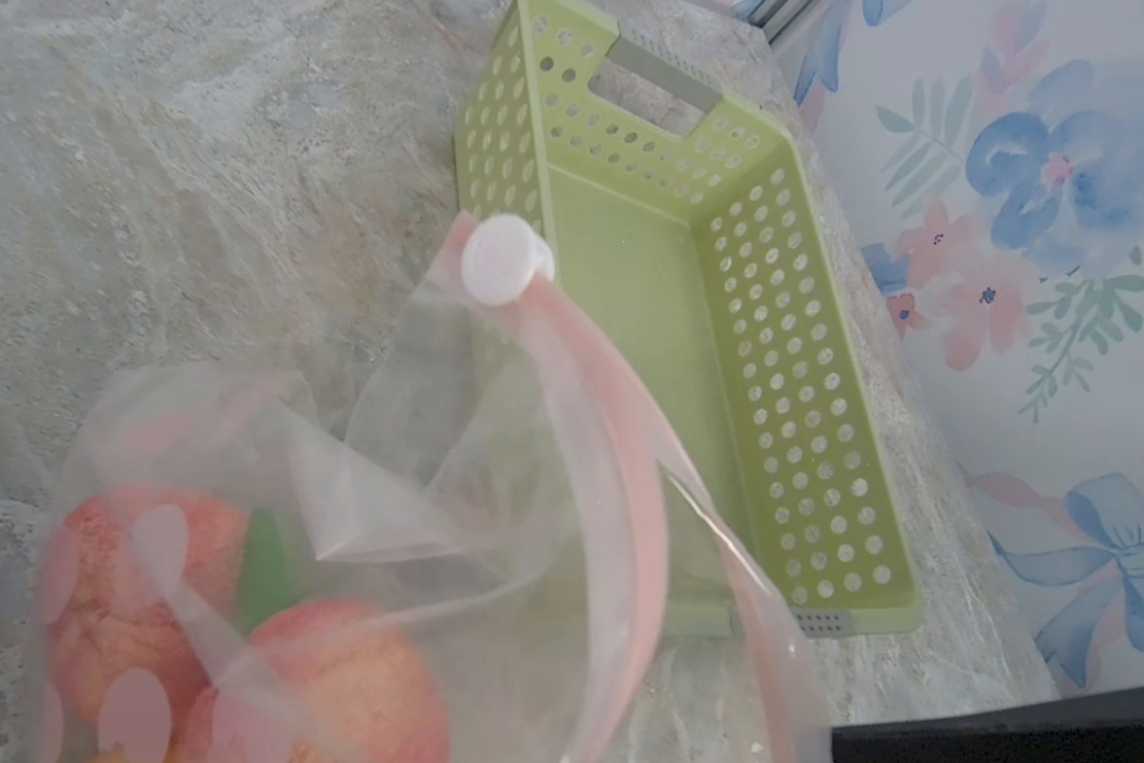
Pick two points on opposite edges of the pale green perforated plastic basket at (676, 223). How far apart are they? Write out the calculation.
Physical span: about 29.9 cm
Edges: (505, 22), (893, 503)
Span in pixels = sqrt((893 - 505)^2 + (503 - 22)^2) = 618 px
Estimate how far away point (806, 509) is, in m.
0.403
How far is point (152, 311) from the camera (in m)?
0.267
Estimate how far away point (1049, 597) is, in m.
0.610
